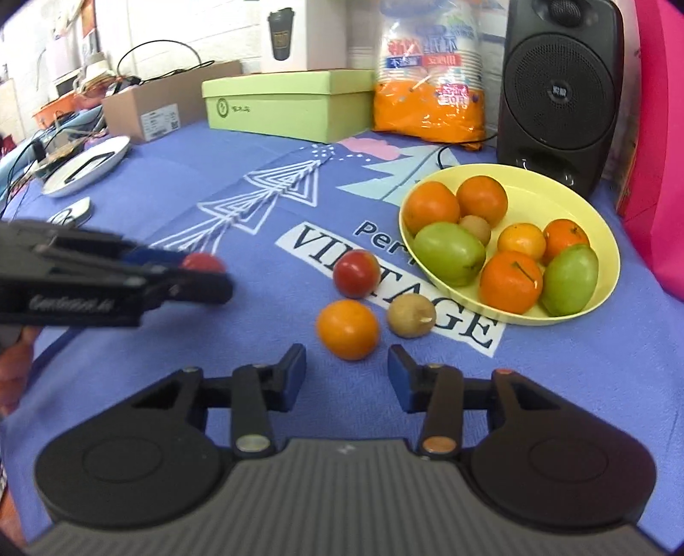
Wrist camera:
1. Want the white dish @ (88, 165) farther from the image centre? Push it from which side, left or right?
right
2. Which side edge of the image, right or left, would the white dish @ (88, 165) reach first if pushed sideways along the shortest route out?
left
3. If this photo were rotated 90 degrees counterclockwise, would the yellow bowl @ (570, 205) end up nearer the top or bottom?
top
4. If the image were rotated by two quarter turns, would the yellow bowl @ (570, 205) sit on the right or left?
left
